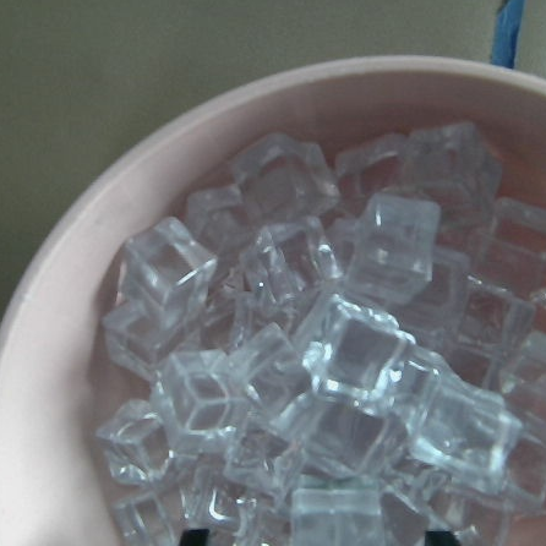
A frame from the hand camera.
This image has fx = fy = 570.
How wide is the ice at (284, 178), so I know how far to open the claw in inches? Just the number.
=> 1.1
